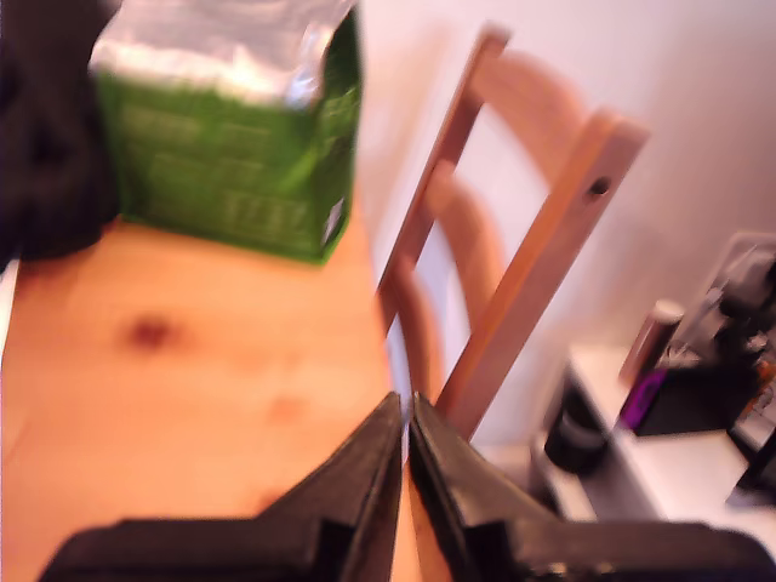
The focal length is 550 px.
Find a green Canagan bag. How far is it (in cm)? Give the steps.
Pixel: (232, 133)
Opposite edges: (106, 132), (357, 132)
Size in pixels = 357 - 106 = 251 px
Real size ≈ 19.1 cm
Distance = focal length * real size / size in pixels = 550 * 19.1 / 251 = 41.9 cm
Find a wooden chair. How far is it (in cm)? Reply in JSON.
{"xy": [553, 246], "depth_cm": 37.6}
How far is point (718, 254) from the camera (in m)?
0.928
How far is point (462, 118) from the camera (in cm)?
57.3
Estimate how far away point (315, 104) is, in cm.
39.1
